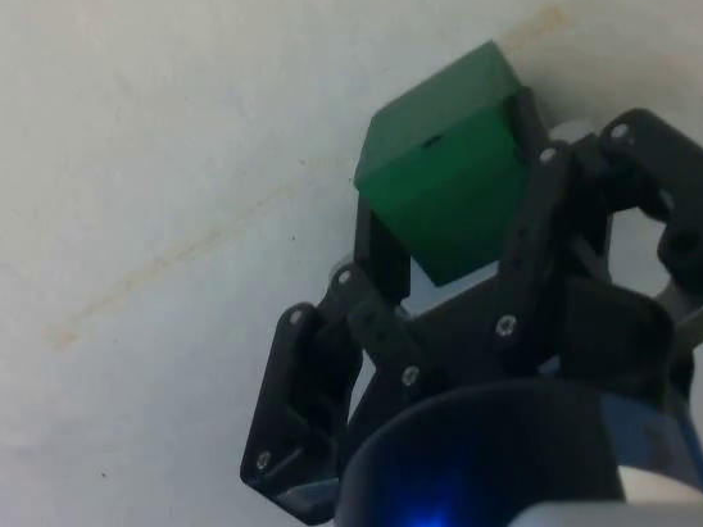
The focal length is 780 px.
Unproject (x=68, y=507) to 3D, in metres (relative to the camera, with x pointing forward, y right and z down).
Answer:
(0.508, -0.183, 0.158)

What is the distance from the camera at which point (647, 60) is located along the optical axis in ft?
0.83

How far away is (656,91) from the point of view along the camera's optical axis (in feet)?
0.85

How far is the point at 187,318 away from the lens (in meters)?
0.37

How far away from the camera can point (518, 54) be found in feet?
0.85

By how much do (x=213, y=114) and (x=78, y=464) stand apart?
27.4cm

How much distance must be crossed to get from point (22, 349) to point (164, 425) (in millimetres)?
84

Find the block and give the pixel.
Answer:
(445, 190)

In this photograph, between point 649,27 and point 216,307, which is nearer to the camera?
point 649,27

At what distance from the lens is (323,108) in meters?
0.29

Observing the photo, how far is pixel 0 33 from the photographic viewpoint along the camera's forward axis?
0.29 m

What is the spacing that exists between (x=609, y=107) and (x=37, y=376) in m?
0.32

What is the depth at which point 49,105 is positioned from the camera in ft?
1.02

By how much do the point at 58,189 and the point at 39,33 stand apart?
0.232ft

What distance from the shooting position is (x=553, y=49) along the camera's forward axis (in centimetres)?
25.6

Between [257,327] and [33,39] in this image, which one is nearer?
[33,39]

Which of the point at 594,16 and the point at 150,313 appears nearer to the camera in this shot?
the point at 594,16

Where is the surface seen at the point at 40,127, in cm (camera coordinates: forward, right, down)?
(31.7, -12.5, -5.5)
